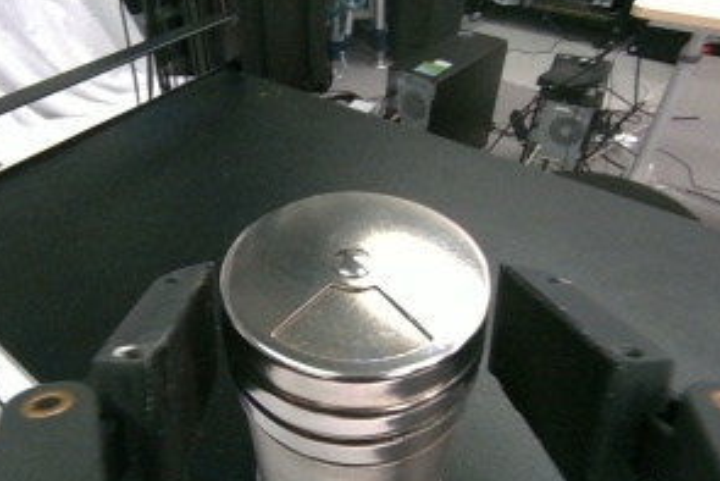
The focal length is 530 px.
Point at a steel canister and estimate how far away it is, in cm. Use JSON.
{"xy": [355, 279], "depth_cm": 7.0}
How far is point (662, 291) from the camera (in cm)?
18.2
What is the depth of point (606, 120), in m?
1.734
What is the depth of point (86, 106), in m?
1.724
